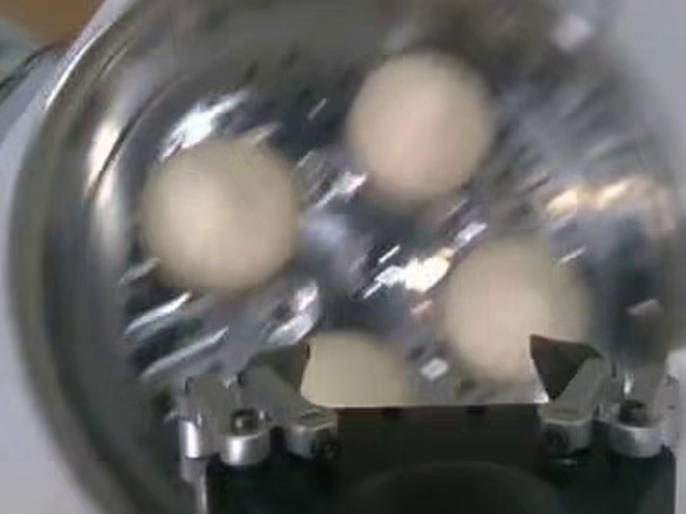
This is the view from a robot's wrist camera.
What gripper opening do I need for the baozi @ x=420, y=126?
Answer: 7.7 cm
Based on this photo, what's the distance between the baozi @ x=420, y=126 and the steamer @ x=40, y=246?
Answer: 17.9 cm
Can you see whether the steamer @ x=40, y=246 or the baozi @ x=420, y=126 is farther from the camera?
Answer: the baozi
